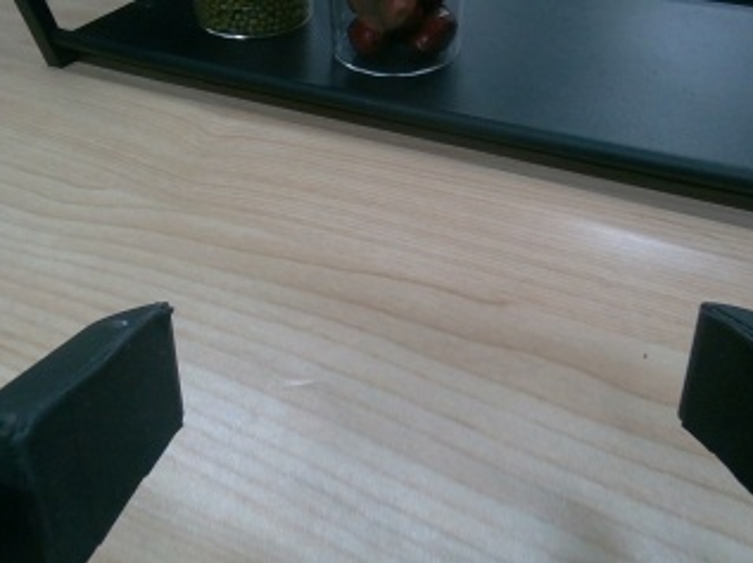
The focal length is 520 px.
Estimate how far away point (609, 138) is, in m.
0.202
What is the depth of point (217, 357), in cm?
14.4
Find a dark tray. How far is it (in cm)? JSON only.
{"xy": [713, 100], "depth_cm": 22.1}
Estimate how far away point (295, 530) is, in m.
0.113
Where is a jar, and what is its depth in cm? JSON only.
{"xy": [395, 36], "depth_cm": 23.1}
